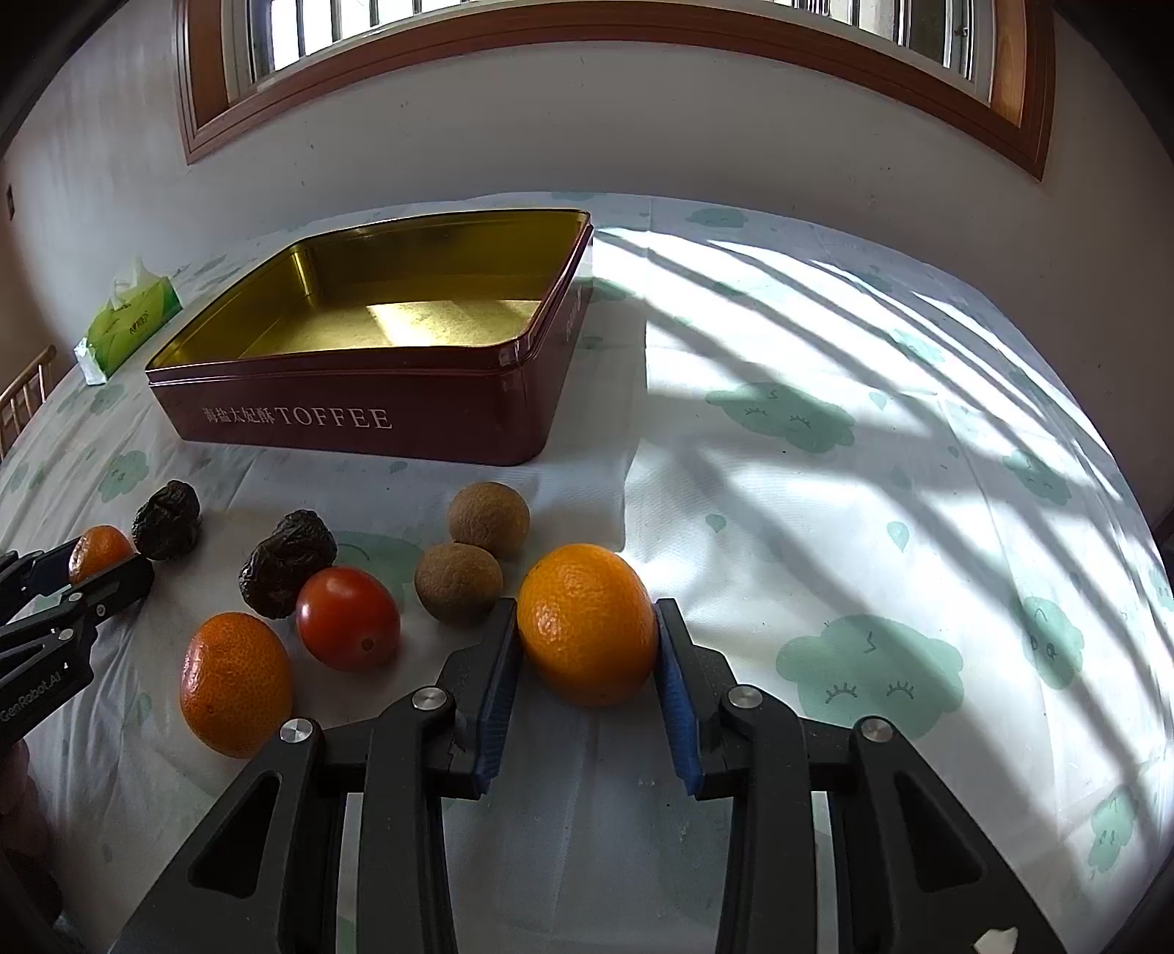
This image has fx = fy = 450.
If you tore the picture into two strips with a vertical tear separating the red tomato located at (348, 617) from the smooth orange fruit located at (585, 607), which strip would the smooth orange fruit located at (585, 607) be on, the left or right strip?
Answer:
Right
Suppose the red tomato located at (348, 617) is rotated so it points at the smooth orange fruit located at (585, 607). Does it then point left or right in the camera's view?
Answer:
Right
